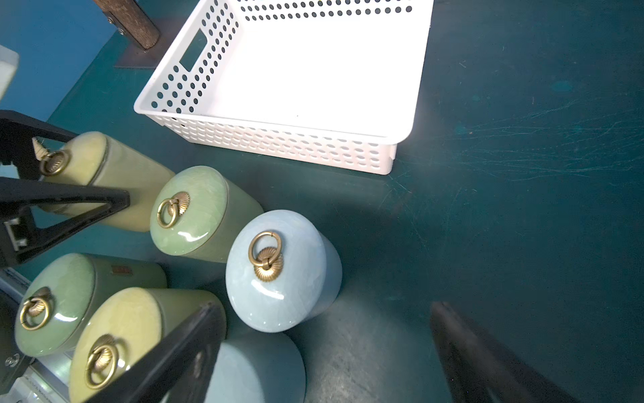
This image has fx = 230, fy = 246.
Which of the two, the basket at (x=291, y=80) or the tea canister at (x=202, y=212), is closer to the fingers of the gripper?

The answer is the tea canister.

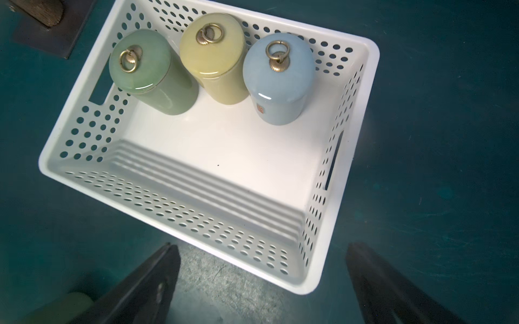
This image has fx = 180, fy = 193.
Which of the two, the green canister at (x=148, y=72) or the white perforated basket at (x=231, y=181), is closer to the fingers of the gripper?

The answer is the white perforated basket.

